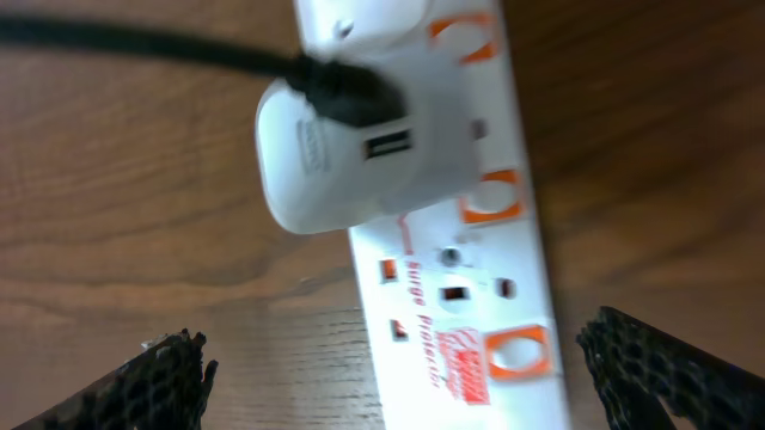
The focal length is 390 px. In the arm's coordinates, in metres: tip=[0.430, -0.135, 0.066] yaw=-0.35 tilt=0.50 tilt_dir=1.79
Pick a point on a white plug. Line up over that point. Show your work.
White plug: at (347, 174)
Where the gripper would land: (415, 309)
Gap right in the image ≈ -0.013 m
Gap up in the image ≈ 0.045 m
Image right, in the arm's axes = (cos(yaw), sin(yaw)) = (cos(-0.35), sin(-0.35)) = (0.939, -0.343)
Image up, in the arm's axes = (-sin(yaw), cos(yaw)) = (0.343, 0.939)
Move = gap right × image right + gap up × image up = -0.013 × (0.939, -0.343) + 0.045 × (0.343, 0.939) = (0.003, 0.047) m
Goal = tip + move = (0.430, -0.135) + (0.003, 0.047) = (0.433, -0.088) m
Distance to move = √(0.003² + 0.047²) = 0.047 m
Already lined up (within 0.02 m)? 0.047 ≥ 0.02, so no
